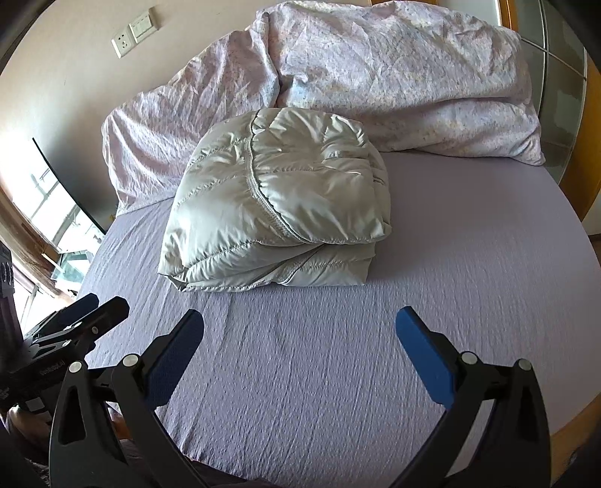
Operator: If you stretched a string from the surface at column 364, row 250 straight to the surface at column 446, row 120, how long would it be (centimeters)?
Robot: Looks like 31.9 cm.
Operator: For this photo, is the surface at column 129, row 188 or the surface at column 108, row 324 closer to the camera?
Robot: I'd say the surface at column 108, row 324.
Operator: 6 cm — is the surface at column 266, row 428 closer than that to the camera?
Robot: Nope
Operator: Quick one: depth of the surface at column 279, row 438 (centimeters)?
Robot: I'd say 13.4 cm.
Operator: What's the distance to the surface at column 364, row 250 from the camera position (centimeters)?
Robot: Maybe 21.4 cm.
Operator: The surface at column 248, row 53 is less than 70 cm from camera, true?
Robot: Yep
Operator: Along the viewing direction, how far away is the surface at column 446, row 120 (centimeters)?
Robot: I'd say 30.7 cm.
